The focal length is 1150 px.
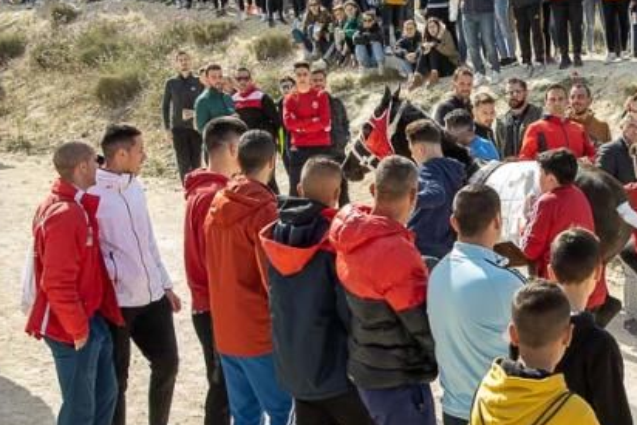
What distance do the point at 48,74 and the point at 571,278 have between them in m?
21.5

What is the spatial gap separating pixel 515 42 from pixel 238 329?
13.2 m

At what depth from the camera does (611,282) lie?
11560mm

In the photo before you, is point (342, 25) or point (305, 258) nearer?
point (305, 258)

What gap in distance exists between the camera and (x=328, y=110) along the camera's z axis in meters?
12.9

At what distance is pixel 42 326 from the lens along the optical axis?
626cm

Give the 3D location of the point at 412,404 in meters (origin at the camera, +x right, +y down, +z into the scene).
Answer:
(0.39, 0.80, 4.82)

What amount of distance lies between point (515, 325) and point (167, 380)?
3680mm

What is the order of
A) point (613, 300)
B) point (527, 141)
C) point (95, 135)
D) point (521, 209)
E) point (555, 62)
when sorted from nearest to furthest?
point (521, 209), point (613, 300), point (527, 141), point (555, 62), point (95, 135)

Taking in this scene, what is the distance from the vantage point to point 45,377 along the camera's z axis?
9.01 m

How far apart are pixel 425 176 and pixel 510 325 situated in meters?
2.51

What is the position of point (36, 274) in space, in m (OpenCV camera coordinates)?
(-1.47, 0.32, 6.36)

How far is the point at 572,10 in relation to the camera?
15629mm

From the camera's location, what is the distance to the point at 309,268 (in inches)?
199

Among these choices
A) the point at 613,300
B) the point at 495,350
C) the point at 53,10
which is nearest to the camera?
the point at 495,350

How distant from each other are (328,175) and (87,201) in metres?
1.83

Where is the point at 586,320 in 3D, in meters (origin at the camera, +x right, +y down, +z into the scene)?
(0.93, 0.38, 3.94)

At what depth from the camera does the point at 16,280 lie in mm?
11880

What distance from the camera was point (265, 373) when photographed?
5718mm

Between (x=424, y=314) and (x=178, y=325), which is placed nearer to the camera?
(x=424, y=314)

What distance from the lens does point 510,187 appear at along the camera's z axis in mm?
6592

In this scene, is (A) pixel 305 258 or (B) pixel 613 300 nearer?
(A) pixel 305 258

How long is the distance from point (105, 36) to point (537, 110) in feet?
51.0
